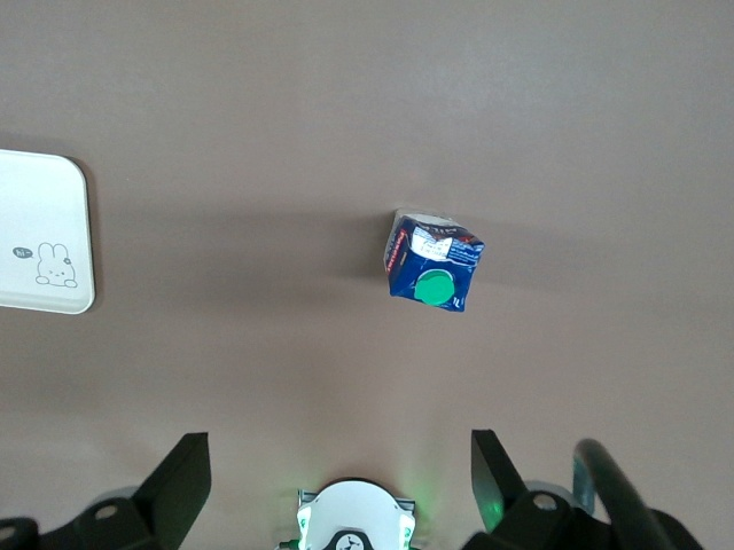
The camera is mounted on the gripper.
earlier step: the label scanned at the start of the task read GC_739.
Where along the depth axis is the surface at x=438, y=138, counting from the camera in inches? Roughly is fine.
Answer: 21
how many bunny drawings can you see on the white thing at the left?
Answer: there is one bunny drawing.
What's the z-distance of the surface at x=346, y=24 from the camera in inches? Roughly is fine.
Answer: 20
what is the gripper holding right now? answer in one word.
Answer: nothing
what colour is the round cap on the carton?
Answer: the cap is green.
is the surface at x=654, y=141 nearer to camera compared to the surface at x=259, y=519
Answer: yes
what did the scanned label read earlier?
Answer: the scanned label read GC_739.
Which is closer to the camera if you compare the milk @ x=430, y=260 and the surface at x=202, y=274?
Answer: milk @ x=430, y=260
